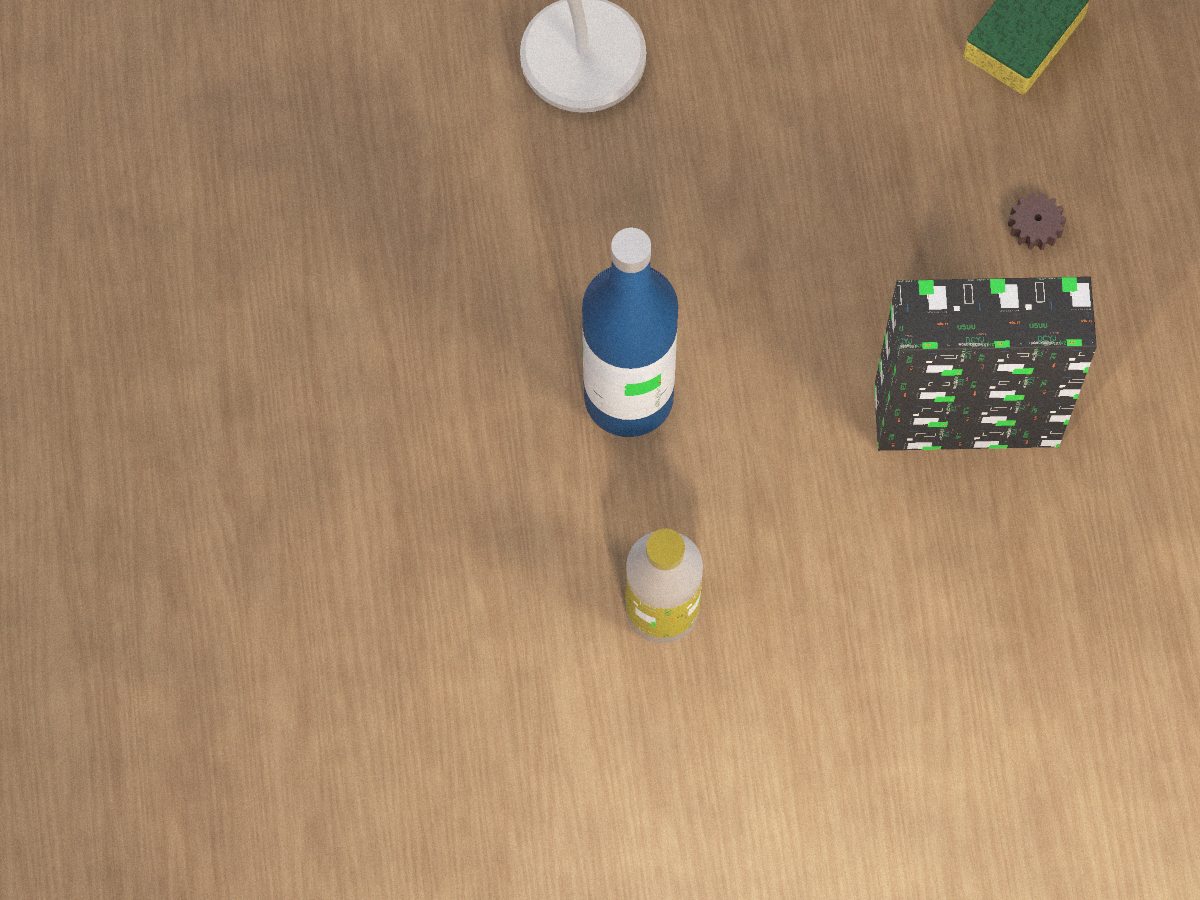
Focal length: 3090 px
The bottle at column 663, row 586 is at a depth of 2.42 metres.
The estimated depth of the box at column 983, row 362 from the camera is 2.42 metres.
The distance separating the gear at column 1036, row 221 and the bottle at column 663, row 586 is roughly 0.50 metres.
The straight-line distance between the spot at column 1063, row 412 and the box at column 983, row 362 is 0.13 metres.
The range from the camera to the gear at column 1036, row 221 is 2.65 metres.
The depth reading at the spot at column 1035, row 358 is 2.41 metres.
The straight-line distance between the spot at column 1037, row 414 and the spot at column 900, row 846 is 0.37 metres.
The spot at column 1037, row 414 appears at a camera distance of 2.52 metres.
